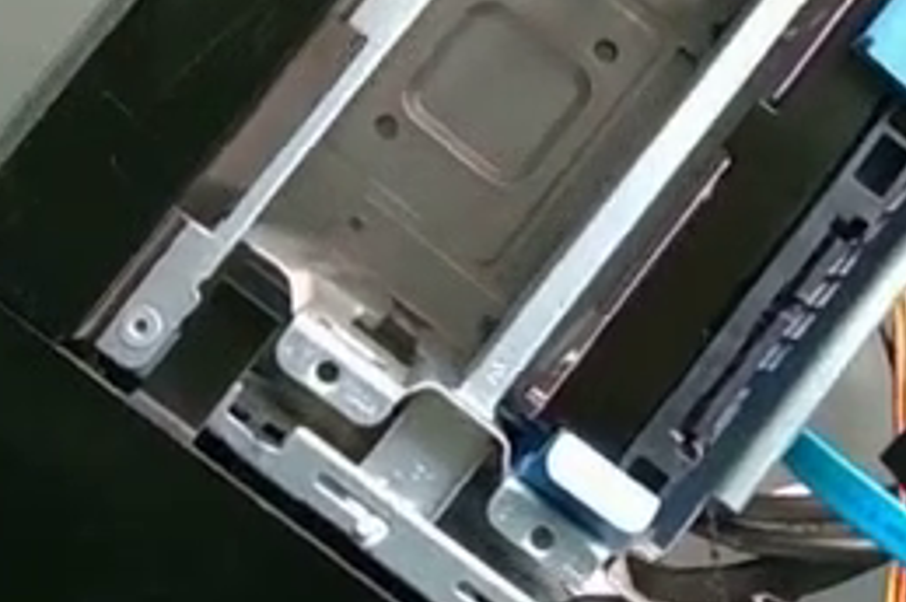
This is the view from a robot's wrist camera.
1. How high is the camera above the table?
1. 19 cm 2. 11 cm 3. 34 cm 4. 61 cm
3
